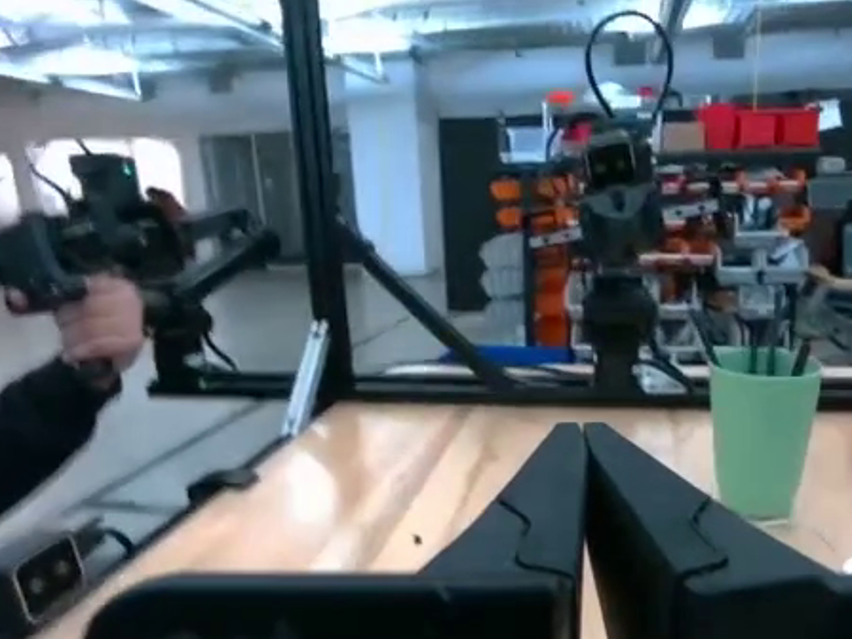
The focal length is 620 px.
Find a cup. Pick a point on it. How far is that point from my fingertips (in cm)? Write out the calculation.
Where the fingertips would meet: at (577, 449), depth ≈ 10.9 cm
Cup: at (763, 404), depth ≈ 46.3 cm
Forward = object depth - fingertip depth = 46.3 - 10.9 = 35.4 cm
Right of the fingertips ≈ 17.4 cm
Down from the fingertips ≈ 2.7 cm
Distance = √(forward² + right² + down²) = √(35.4² + 17.4² + 2.7²) = 39.5 cm
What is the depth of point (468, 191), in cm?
422.8
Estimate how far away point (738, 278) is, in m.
2.18
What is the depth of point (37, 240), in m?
0.51
